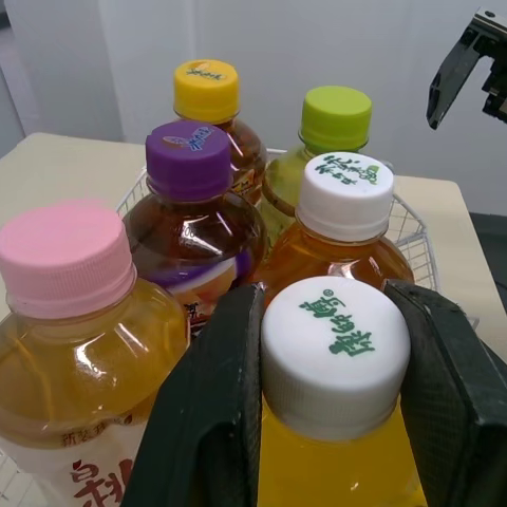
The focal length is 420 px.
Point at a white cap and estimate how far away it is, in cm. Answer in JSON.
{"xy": [337, 356], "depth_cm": 7.7}
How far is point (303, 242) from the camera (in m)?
0.134
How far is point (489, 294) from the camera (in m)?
0.472
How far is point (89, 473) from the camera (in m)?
0.133
